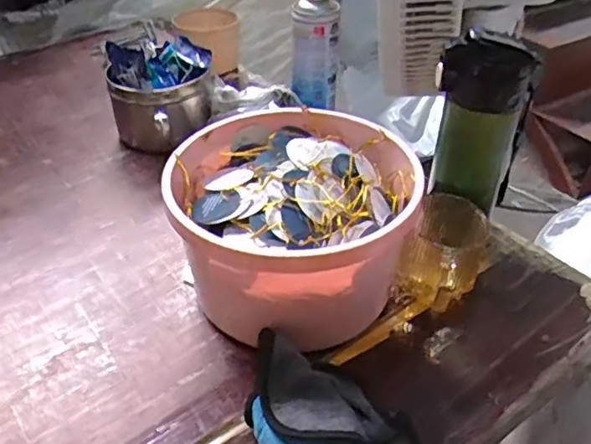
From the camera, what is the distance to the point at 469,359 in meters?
0.537

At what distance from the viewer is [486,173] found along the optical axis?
55.2 cm

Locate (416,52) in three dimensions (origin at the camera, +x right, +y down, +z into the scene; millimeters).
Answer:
(142, -200, 687)

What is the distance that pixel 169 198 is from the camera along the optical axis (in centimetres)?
47.5

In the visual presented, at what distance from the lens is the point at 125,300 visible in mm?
576

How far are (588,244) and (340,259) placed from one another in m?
0.837

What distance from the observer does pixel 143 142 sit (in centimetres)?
79.8

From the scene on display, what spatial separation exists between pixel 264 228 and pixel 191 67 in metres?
0.375

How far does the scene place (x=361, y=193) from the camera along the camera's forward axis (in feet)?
1.663

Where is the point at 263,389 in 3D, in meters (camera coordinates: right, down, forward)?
(-0.025, 0.127, 0.444)

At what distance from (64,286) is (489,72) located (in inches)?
17.80

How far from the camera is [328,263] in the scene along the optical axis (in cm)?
44.2

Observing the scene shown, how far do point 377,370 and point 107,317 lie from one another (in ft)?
0.851

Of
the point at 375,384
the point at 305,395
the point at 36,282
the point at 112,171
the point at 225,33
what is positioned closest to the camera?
the point at 305,395

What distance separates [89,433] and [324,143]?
1.060 feet

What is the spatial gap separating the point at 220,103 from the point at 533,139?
1.619 metres

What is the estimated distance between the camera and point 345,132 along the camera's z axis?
1.939ft

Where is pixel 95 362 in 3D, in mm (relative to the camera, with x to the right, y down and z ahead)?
(-177, 125, 518)

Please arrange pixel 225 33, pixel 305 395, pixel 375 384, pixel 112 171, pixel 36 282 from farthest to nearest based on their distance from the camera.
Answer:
pixel 225 33
pixel 112 171
pixel 36 282
pixel 375 384
pixel 305 395

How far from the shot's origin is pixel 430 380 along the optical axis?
1.674 feet

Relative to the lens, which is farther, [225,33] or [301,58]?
[225,33]

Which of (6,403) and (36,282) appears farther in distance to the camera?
(36,282)

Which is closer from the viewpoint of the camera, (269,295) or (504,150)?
(269,295)
